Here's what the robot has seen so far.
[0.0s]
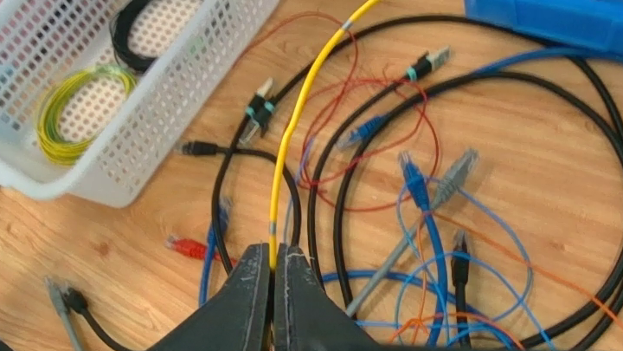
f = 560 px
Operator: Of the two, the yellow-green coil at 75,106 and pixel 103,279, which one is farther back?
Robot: The yellow-green coil at 75,106
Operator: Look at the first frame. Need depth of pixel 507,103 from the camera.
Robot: 0.448 m
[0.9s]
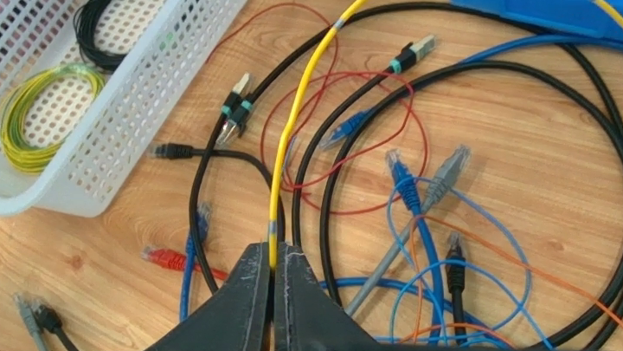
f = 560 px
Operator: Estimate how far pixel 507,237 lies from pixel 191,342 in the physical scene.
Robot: 0.328 m
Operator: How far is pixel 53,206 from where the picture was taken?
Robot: 0.407 m
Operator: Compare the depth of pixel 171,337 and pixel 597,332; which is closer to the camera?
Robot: Pixel 171,337
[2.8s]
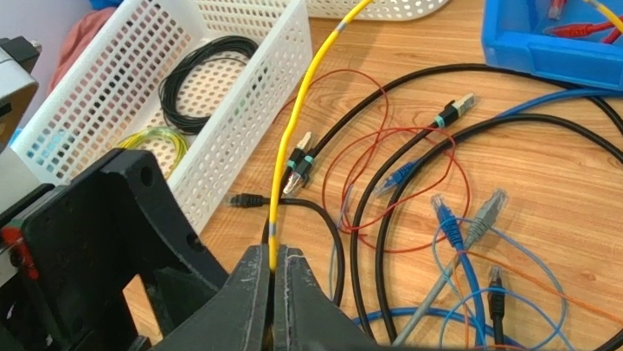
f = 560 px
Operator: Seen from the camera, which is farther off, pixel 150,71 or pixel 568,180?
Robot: Pixel 150,71
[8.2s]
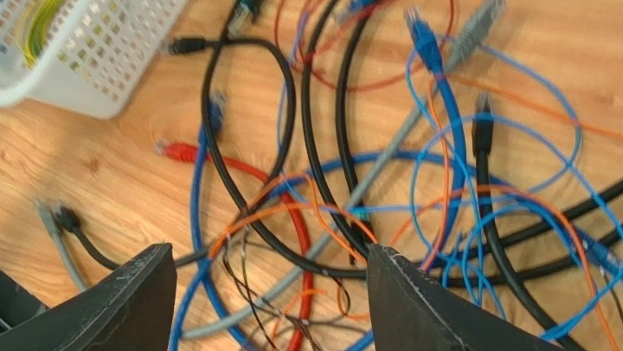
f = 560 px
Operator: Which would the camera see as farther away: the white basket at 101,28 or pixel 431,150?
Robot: The white basket at 101,28
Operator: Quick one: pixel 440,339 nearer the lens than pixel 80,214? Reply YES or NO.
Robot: YES
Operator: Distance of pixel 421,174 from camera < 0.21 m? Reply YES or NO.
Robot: NO
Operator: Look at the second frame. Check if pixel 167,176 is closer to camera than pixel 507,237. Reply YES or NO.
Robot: NO
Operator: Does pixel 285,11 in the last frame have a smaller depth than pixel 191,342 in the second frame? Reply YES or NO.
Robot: NO
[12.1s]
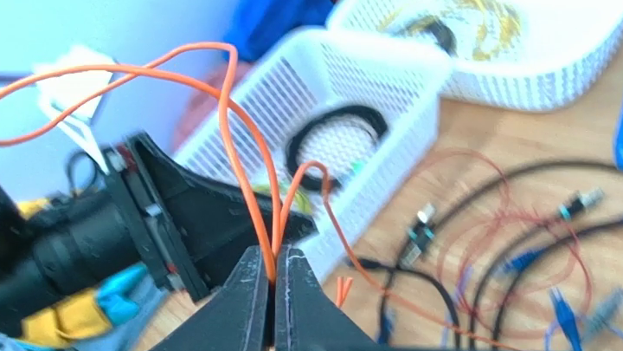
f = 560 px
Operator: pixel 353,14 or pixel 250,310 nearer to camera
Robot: Pixel 250,310
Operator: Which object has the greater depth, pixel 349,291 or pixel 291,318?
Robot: Pixel 349,291
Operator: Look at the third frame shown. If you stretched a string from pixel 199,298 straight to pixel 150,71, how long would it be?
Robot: 0.550 m
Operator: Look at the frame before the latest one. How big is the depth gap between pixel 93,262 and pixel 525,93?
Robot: 0.089 m
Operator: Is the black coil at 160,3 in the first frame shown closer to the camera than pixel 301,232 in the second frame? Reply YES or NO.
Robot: NO
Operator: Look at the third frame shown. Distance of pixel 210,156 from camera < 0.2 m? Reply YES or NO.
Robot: NO
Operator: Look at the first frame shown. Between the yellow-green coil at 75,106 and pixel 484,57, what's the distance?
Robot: 0.419 m
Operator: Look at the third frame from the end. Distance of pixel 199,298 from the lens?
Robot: 0.208 m
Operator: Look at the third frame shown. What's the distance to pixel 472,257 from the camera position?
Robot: 0.446 m
